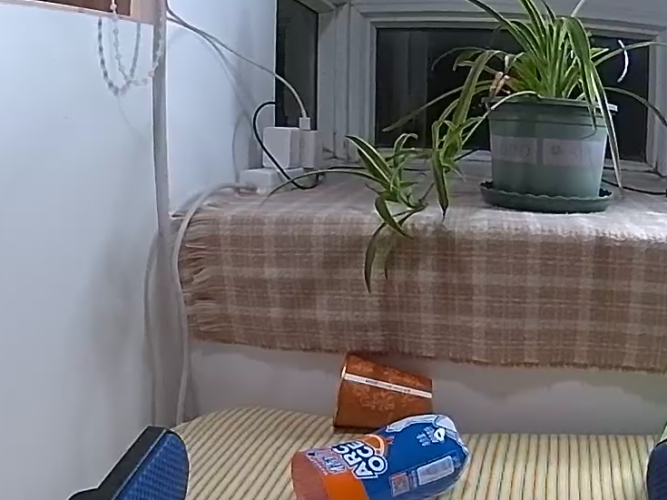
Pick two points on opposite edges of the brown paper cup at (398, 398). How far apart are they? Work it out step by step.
Actual size: about 8.5 cm
Edges: (338, 389), (432, 403)
Size in pixels = sqrt((432 - 338)^2 + (403 - 389)^2) = 95 px
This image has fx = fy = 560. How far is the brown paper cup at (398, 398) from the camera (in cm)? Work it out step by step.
Depth = focal length * actual size / size in pixels = 560 * 8.5 / 95 = 50.1 cm
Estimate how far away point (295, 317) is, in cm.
52.9
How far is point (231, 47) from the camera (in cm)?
61.9
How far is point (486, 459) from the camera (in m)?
0.468
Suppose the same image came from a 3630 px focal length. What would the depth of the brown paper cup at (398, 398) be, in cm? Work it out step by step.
Depth = focal length * actual size / size in pixels = 3630 * 8.5 / 95 = 324.8 cm
